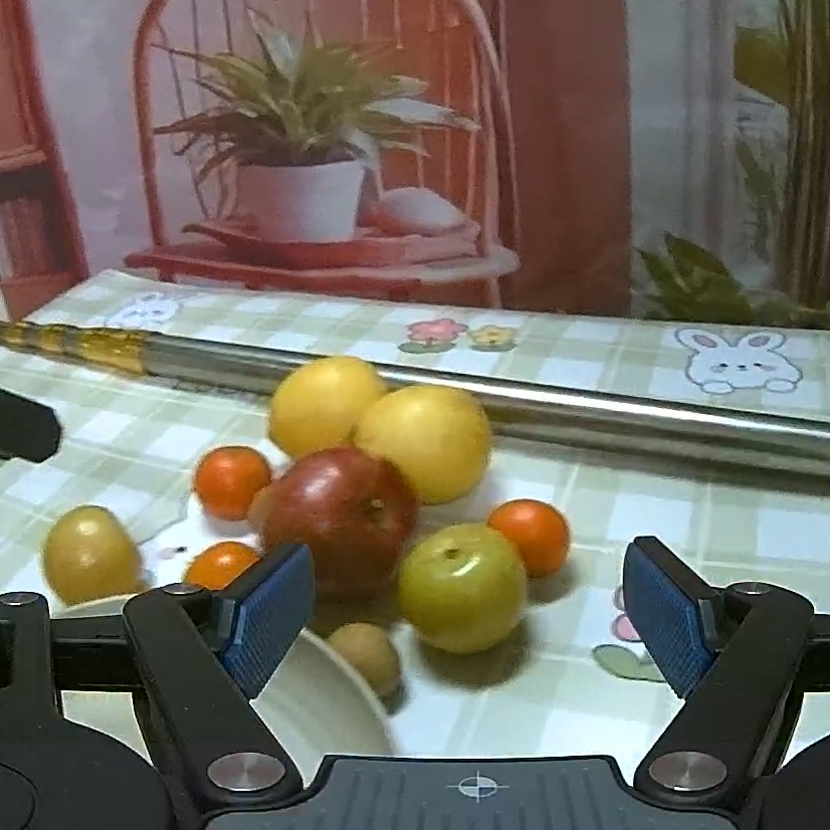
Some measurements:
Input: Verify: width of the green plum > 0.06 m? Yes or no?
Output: No.
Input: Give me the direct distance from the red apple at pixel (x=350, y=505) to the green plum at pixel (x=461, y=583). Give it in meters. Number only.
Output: 0.054
